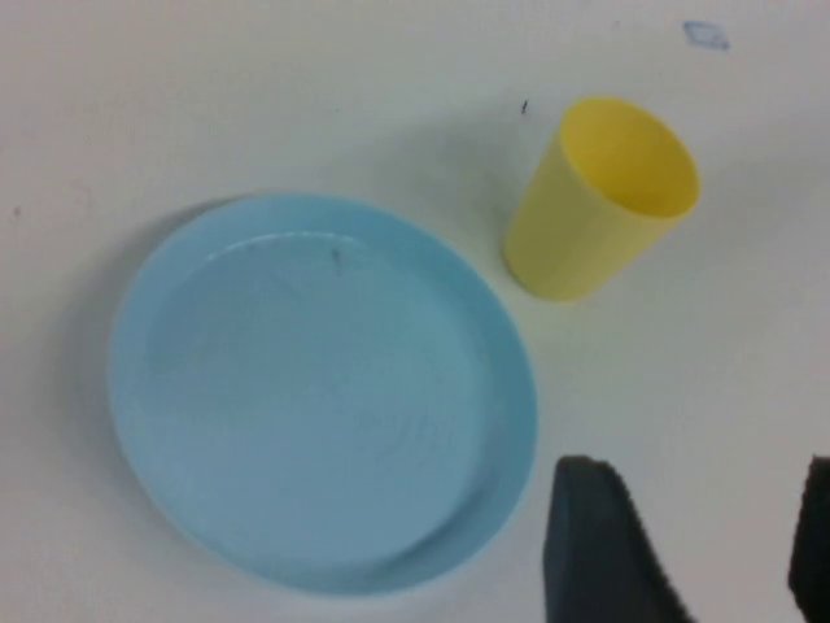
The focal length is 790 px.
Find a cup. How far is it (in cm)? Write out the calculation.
Position in the image: (615, 182)
Edges: (558, 300), (651, 115)
Size in pixels = sqrt((651 - 558)^2 + (300 - 115)^2) = 207 px
Actual size ≈ 10.9 cm
Depth = focal length * actual size / size in pixels = 790 * 10.9 / 207 = 41.6 cm
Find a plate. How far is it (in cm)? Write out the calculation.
Position in the image: (324, 396)
Edges: (124, 299), (521, 489)
Size in pixels = sqrt((521 - 124)^2 + (489 - 299)^2) = 440 px
Actual size ≈ 19.0 cm
Depth = focal length * actual size / size in pixels = 790 * 19.0 / 440 = 34.1 cm
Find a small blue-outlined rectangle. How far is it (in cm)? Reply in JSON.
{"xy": [702, 33], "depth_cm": 68.6}
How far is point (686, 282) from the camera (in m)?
0.484
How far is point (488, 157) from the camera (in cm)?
49.5
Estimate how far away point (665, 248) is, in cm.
49.8
